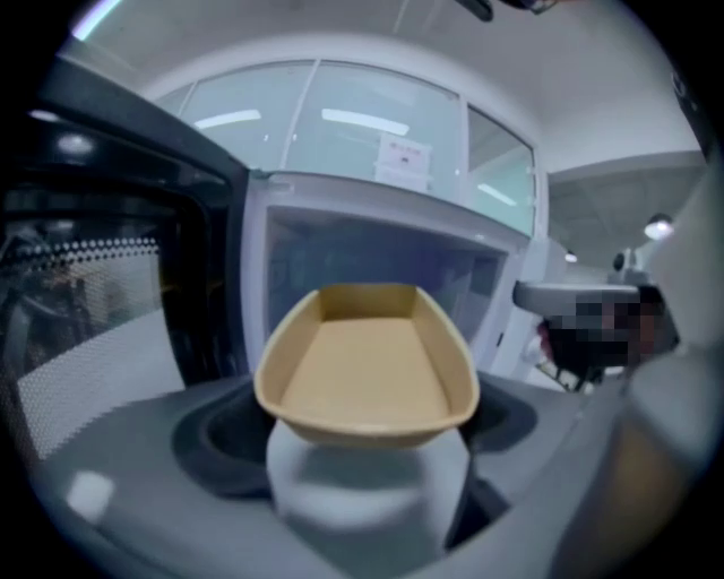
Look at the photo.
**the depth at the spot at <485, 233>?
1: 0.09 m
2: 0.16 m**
2

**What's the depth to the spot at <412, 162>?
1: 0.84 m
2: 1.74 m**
1

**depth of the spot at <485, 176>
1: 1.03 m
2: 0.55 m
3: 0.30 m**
1

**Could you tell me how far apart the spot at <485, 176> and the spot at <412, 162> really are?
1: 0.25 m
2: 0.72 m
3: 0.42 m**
2

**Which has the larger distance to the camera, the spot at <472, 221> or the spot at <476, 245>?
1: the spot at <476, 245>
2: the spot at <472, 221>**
1

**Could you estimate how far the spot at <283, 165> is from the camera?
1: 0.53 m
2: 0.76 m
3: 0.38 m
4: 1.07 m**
2

